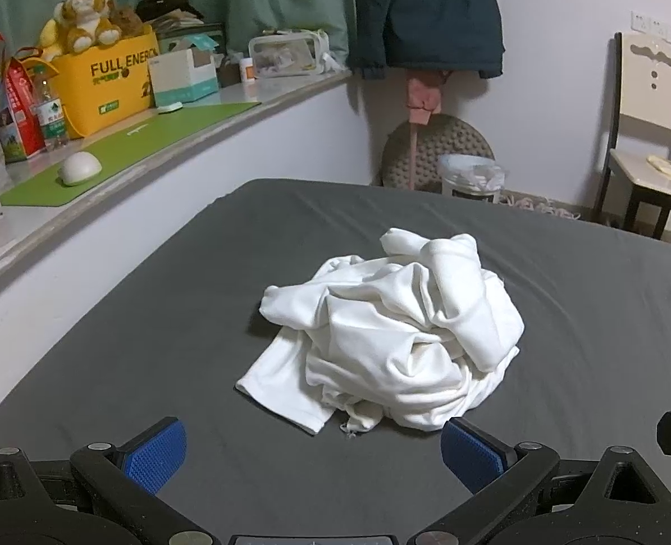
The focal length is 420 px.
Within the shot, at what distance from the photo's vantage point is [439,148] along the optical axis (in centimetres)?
166.6

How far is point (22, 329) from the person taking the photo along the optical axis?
1.424 feet

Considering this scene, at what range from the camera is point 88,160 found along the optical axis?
0.536 meters

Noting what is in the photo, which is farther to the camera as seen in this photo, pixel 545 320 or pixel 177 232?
pixel 177 232

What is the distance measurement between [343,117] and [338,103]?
0.070 metres

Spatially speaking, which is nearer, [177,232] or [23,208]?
[23,208]

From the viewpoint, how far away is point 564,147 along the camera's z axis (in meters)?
1.555

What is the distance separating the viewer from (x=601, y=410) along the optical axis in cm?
35.5

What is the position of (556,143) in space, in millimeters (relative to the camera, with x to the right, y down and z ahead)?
(915, -560, 1559)

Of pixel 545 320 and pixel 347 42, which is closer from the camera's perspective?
pixel 545 320

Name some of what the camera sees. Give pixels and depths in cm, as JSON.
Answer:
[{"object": "crumpled white garment", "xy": [393, 333], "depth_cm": 36.1}, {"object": "yellow box", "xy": [106, 83], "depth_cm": 84.7}, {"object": "grey bed sheet", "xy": [623, 324], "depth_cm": 45.8}]

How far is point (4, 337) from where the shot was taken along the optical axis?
407mm

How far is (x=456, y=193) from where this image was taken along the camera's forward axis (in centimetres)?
146.5

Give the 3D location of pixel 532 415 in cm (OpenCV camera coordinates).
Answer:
(19.0, 13.0, 36.0)

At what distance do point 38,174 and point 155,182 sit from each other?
0.254 m

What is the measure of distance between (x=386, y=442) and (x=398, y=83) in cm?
144.4

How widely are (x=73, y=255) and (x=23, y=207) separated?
12.2cm

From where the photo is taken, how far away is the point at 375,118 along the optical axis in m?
1.648
